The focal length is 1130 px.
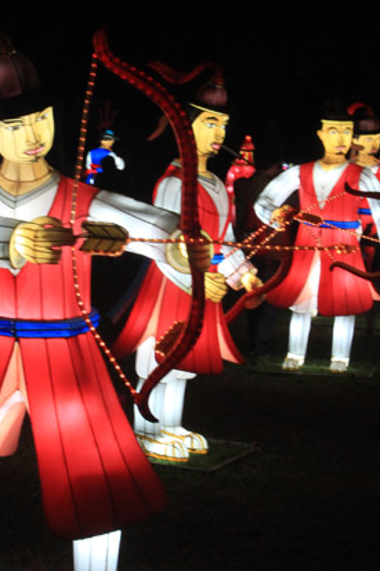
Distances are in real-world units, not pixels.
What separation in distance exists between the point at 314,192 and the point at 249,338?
1750 mm

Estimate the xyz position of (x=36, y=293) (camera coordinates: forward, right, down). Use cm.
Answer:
(343, -47, 3)

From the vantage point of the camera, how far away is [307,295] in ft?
25.7

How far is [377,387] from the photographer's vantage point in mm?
7549

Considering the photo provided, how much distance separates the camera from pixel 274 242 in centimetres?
696

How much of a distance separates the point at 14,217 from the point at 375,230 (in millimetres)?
5600

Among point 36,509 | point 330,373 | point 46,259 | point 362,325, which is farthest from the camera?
point 362,325

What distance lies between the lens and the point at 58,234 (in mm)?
3238

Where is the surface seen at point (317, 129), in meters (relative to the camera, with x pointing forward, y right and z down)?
(7.67, 0.86, -1.06)

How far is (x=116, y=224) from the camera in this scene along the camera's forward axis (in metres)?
3.48

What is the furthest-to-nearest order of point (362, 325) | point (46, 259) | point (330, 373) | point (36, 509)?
1. point (362, 325)
2. point (330, 373)
3. point (36, 509)
4. point (46, 259)

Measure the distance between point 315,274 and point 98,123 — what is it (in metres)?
10.2

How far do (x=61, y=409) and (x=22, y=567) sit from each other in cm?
96

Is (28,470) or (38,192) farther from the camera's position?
(28,470)

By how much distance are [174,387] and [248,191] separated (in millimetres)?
3820

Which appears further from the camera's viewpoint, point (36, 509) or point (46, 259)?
point (36, 509)

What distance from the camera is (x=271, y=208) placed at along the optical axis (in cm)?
738

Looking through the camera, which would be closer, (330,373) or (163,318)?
(163,318)

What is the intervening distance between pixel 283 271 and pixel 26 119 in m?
1.54

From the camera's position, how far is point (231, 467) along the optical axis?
5.43m

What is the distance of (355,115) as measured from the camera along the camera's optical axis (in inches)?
340

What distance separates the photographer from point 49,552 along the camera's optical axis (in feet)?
14.0

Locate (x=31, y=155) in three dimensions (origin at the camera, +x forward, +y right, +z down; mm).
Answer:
(3486, -492, -402)
